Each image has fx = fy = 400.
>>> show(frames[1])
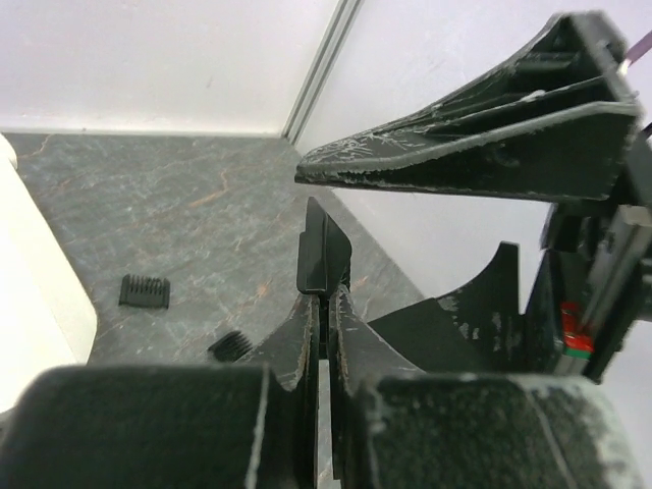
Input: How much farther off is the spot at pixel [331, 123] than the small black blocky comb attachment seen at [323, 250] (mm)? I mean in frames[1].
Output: 670
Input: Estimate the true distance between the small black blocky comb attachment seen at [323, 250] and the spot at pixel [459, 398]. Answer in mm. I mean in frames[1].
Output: 102
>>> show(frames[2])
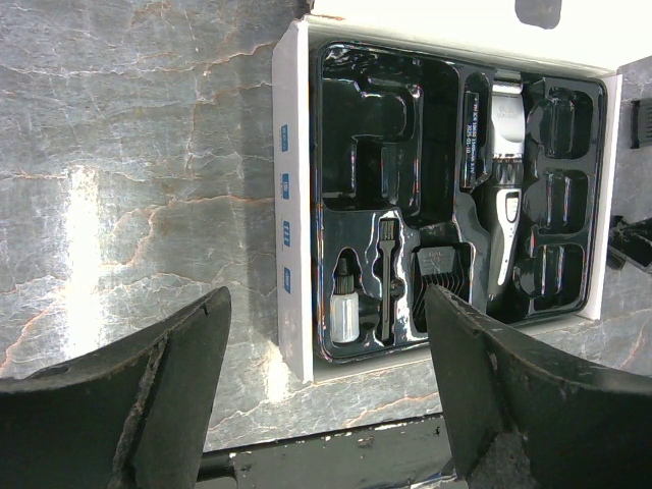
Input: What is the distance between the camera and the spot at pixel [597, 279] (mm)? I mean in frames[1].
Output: 117
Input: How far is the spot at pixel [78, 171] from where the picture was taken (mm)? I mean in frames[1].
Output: 520
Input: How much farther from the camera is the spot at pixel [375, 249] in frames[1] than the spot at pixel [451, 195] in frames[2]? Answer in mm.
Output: 421
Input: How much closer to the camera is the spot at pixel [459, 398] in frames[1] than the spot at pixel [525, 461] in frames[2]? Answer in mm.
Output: 41
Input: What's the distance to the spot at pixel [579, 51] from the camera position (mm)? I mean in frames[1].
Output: 127
